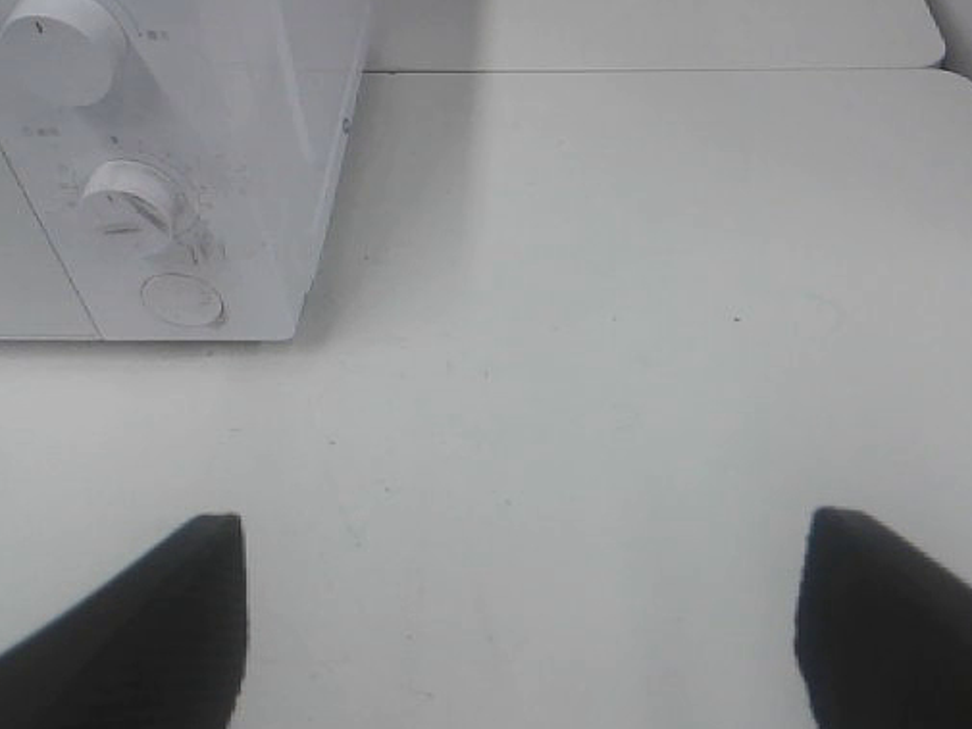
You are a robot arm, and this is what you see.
Question: What's the left/right, up/down, in/out move that gets the jaws onto the white knob at pixel (68, 45)? (in cm) Just the number. Use signs: + is right and up and forward.
Answer: (-14.6, 4.6, 23.6)

Question: Quick one: in the hand's frame, is the microwave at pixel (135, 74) up or down from the tool line, and how far? (in cm) Just the number. Use signs: + is up.
Answer: 3.4

Question: How far is the fingertip position from the round door button at pixel (183, 301)? (in cm) Just the number.
Answer: 36.1

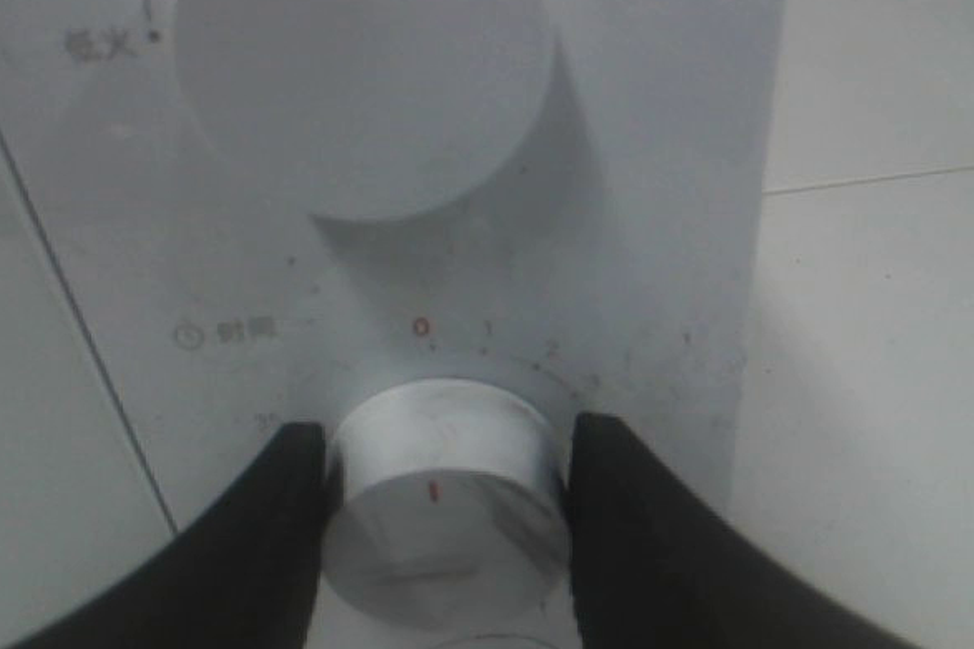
Question: What's the left/right, up/down, in/out move that gets the jaws onto the round button at pixel (364, 68)? (in cm) Just the number. Positive means right and up and forward.
Answer: (-0.8, 6.1, -2.0)

